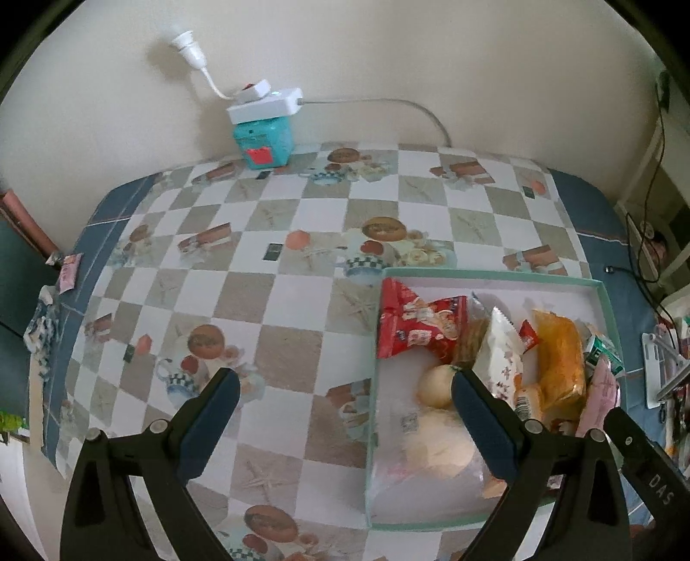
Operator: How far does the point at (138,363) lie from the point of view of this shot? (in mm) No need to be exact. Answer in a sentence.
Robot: The camera is separated from the point at (138,363) by 254 millimeters.
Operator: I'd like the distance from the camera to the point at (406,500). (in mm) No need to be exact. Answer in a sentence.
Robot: The estimated depth of the point at (406,500) from the camera is 171 millimeters.
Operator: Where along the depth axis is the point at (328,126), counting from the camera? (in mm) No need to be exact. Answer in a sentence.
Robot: The z-distance from the camera to the point at (328,126) is 385 millimeters.
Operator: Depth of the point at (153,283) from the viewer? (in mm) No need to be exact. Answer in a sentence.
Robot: Looking through the camera, the point at (153,283) is about 309 millimeters away.
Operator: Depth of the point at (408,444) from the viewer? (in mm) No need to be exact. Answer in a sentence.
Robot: From the lens, the point at (408,444) is about 158 millimeters away.
